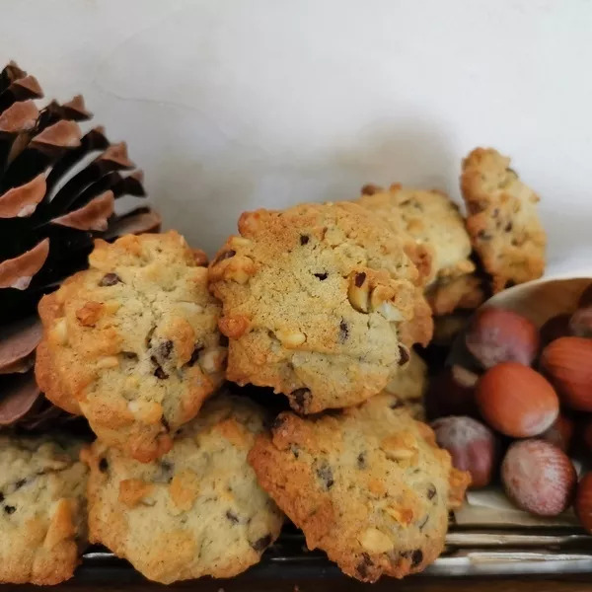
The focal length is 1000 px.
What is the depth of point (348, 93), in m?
0.308
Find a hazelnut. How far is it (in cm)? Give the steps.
Location: (516, 400)
Endpoints: (480, 380), (554, 420)
Size in pixels = sqrt((554 - 480)^2 + (420 - 380)^2) = 84 px
Actual size: about 2.3 cm
Depth = focal length * actual size / size in pixels = 1000 * 2.3 / 84 = 27.4 cm
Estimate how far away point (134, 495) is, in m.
0.245
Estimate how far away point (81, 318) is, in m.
0.235
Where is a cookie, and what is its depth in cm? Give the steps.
Location: (132, 342)
Endpoints: (116, 445), (150, 234)
Size in pixels = sqrt((150 - 116)^2 + (445 - 234)^2) = 214 px
Actual size: about 5.1 cm
Depth = focal length * actual size / size in pixels = 1000 * 5.1 / 214 = 23.8 cm
